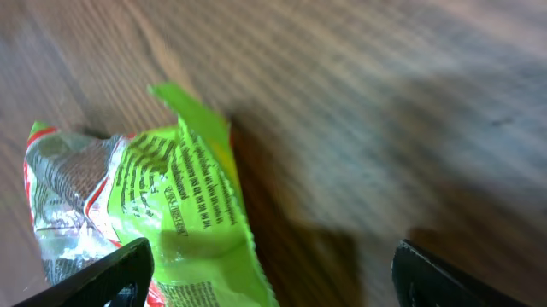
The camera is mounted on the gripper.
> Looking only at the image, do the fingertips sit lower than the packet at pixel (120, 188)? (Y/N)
Y.
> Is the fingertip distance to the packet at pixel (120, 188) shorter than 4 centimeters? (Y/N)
N.
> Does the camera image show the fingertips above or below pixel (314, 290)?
Above.
